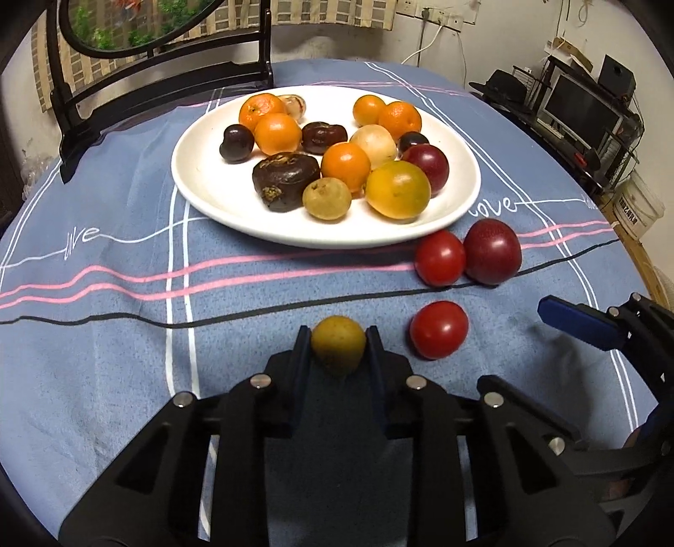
range to pixel (144, 224) (millimeters) ... 157
range to the dark red plum at (492, 252) (millimeters) ... 131
range to pixel (206, 305) (millimeters) ... 128
range to the small yellow fruit at (338, 343) (millimeters) ... 105
range to the red tomato at (438, 329) (millimeters) ... 112
range to the white plate at (202, 184) (millimeters) ... 163
depth at pixel (489, 168) (millimeters) ... 232
est. distance the red tomato at (438, 329) to the dark red plum at (492, 252) (millimeters) ... 60
